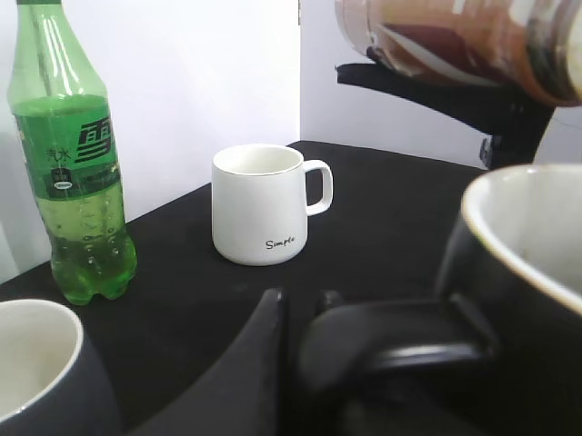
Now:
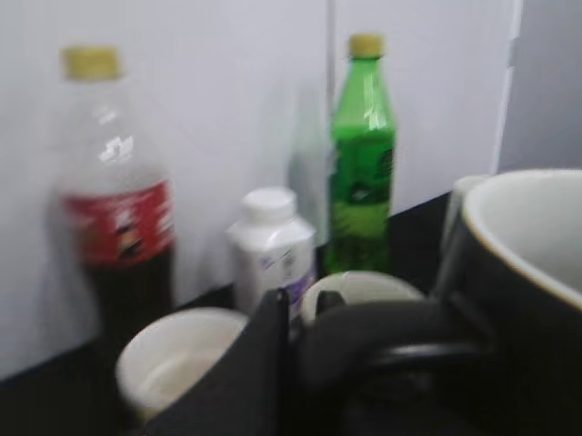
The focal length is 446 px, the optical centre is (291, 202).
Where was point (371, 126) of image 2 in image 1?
[59, 93]
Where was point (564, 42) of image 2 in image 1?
out of view
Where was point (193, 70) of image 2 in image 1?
out of view
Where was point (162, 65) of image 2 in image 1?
out of view
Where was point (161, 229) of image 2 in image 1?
out of view
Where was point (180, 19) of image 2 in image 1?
out of view
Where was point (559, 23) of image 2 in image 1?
out of view
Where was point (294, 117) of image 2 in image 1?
out of view
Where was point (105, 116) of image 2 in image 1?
out of view
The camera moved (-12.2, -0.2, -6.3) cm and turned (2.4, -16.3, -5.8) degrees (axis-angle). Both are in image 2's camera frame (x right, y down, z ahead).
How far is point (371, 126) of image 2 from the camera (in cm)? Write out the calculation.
In image 1: (59, 93)
Lens distortion: small
With the camera's turn undone = (59, 93) rotated by (-2.4, 16.3, 5.8) degrees = (214, 107)
Shift in x = 214 - 371 = -157 px
Pixels from centre = 214 - 291 = -77 px
Depth = (focal length * move right - pixels from centre * move ahead) / shift = (446 * (-12.2) - (-77) * (-6.3)) / (-157) = (-5441.2 - 485.1) / (-157) = -5926.3 / (-157) = 37.7 cm
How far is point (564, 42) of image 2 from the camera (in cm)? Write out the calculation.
In image 1: out of view, so can't triangulate
Estimated depth: about 68.6 cm
